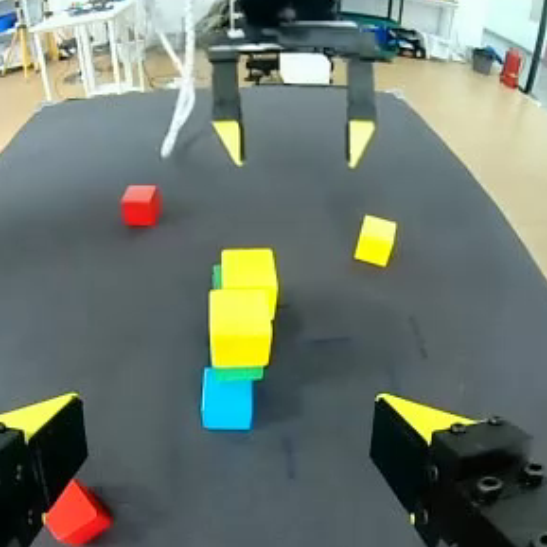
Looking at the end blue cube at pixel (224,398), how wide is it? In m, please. 0.030 m
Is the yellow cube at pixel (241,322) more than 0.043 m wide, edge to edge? No
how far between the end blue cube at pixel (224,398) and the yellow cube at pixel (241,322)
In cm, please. 6.3 cm
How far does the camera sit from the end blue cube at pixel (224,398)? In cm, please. 22.9 cm
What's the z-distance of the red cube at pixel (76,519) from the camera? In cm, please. 16.7 cm
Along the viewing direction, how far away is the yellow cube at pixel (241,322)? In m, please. 0.194 m
